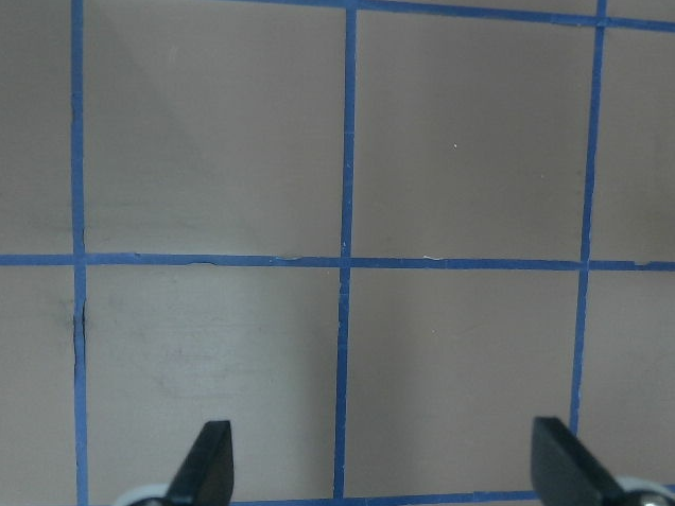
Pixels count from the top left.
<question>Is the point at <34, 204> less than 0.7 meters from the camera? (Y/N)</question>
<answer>Y</answer>
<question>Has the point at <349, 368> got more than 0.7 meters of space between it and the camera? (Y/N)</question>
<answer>N</answer>
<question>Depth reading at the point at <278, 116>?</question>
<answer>0.451 meters</answer>
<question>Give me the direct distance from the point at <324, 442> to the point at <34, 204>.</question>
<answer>0.346 meters</answer>
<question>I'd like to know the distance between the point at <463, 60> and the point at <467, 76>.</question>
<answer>0.015 meters</answer>
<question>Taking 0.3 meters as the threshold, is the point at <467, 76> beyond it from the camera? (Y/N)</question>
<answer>Y</answer>
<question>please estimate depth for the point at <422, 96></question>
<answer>0.462 meters</answer>
